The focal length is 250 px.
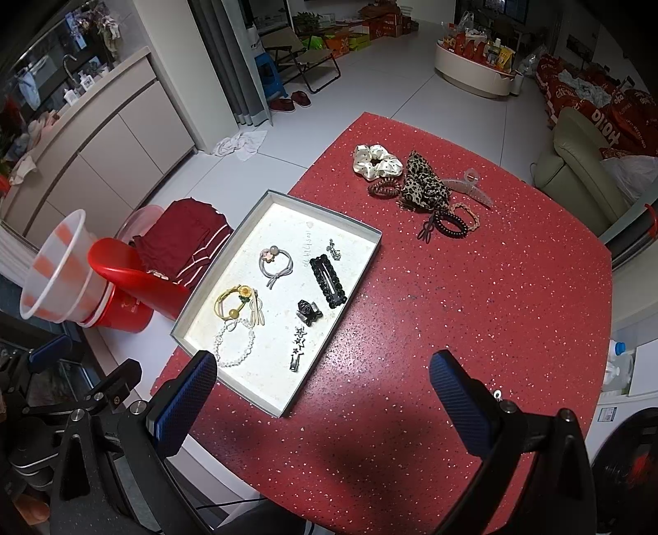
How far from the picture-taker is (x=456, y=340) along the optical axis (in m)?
0.318

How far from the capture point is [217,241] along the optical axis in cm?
72.6

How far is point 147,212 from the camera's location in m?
1.157

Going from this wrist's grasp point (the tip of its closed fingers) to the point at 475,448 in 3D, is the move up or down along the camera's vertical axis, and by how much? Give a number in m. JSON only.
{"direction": "down", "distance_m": 0.023}

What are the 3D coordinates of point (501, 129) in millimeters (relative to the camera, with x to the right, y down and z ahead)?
(1334, -1129, 1264)

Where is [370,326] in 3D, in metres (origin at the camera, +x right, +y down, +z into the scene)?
(0.066, 0.063, 0.341)

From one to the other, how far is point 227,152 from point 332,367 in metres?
1.487

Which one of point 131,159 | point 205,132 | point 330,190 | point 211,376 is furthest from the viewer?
point 205,132

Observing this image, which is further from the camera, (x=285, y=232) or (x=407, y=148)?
(x=407, y=148)

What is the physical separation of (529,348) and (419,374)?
0.202 meters

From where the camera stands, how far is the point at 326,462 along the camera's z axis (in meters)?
0.277

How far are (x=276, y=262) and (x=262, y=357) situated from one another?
14.6 cm

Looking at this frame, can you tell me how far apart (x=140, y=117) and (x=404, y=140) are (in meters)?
1.353

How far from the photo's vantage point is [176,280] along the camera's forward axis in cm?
69.1

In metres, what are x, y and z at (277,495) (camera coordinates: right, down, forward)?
(-0.063, 0.306, 0.261)

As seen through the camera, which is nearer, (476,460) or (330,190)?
(476,460)

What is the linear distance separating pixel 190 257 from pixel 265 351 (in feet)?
1.736

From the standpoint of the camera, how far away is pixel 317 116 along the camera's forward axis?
4.562 ft

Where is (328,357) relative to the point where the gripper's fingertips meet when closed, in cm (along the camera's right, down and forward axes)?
(0.7, 6.7, 20.2)

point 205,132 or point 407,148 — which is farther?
point 205,132

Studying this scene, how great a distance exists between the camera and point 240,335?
352 millimetres

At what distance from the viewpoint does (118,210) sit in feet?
3.566

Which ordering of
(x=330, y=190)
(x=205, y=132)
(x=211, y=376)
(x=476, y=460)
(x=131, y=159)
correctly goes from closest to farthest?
(x=211, y=376), (x=476, y=460), (x=330, y=190), (x=131, y=159), (x=205, y=132)

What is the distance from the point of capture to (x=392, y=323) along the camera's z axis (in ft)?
1.112

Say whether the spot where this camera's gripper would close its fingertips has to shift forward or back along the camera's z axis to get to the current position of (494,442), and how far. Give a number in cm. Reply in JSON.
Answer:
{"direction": "back", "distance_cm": 7.3}

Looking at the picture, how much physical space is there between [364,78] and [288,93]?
2.168 ft

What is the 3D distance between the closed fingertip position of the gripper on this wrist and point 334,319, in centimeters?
21.9
